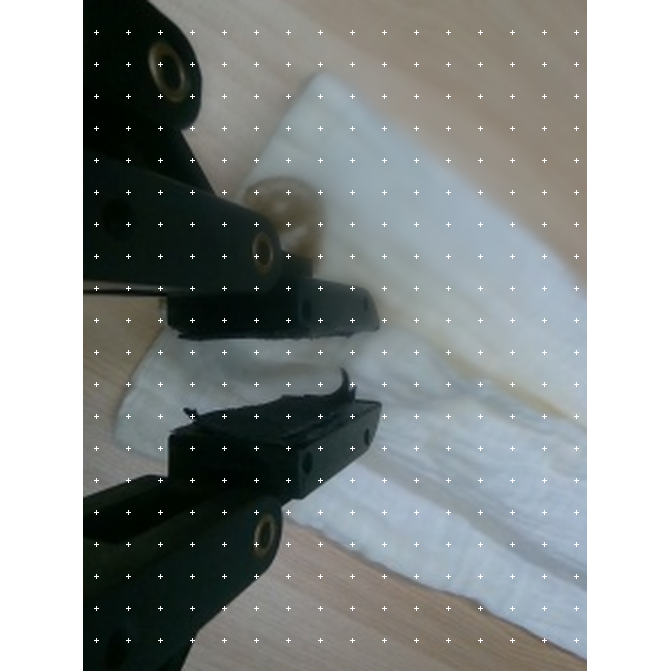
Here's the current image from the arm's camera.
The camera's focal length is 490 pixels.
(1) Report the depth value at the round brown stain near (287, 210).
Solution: roughly 127 millimeters
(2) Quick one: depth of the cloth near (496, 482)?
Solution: roughly 178 millimeters
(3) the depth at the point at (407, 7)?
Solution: roughly 169 millimeters
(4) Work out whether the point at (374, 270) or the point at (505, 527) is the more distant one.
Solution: the point at (505, 527)
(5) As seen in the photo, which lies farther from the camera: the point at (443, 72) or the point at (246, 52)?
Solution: the point at (443, 72)
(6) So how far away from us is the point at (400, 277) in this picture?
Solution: roughly 143 millimeters
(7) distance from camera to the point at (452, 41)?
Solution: roughly 176 millimeters
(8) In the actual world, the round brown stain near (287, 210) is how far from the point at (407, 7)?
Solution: roughly 101 millimeters
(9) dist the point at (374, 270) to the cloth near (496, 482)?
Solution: roughly 96 millimeters
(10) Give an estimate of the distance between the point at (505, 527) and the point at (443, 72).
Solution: roughly 172 millimeters
